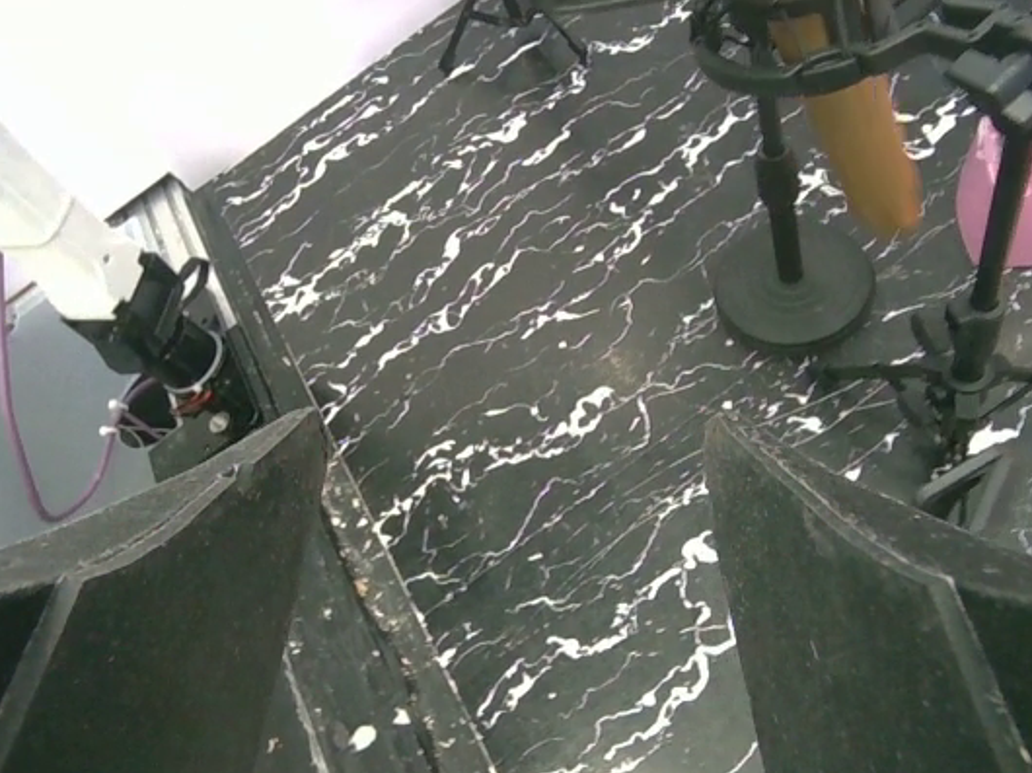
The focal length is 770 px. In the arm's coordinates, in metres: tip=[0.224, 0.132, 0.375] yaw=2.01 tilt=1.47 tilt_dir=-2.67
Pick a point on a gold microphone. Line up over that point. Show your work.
Gold microphone: at (857, 129)
Where the gripper would land: (732, 700)
Error right in the picture ≈ 0.100 m
Error up in the picture ≈ 0.149 m
Picture right, in the arm's axes = (cos(yaw), sin(yaw)) = (cos(2.01), sin(2.01)) = (-0.425, 0.905)
Picture up, in the arm's axes = (-sin(yaw), cos(yaw)) = (-0.905, -0.425)
Move = error right × picture right + error up × picture up = 0.100 × (-0.425, 0.905) + 0.149 × (-0.905, -0.425) = (-0.177, 0.027) m
Goal = tip + move = (0.224, 0.132) + (-0.177, 0.027) = (0.047, 0.159) m
Distance to move = √((-0.177)² + 0.027²) = 0.179 m
Lined up before moving (within 0.02 m)? 0.179 ≥ 0.02, so no
